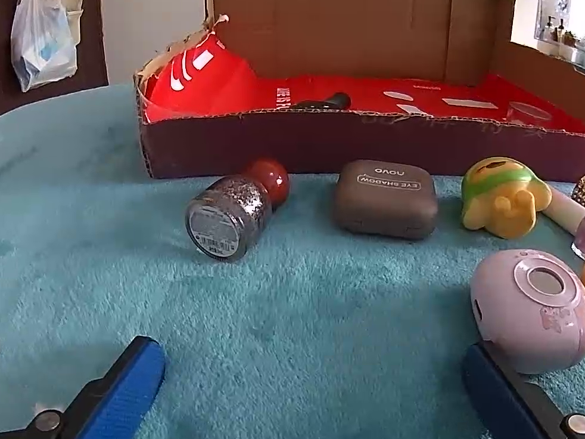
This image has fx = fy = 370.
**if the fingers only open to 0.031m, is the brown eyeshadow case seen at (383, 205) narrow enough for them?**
Nope.

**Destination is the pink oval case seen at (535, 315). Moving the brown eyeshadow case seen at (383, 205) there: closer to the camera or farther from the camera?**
closer

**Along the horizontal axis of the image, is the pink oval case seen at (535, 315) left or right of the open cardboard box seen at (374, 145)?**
right

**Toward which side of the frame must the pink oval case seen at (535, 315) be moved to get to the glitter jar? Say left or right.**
left

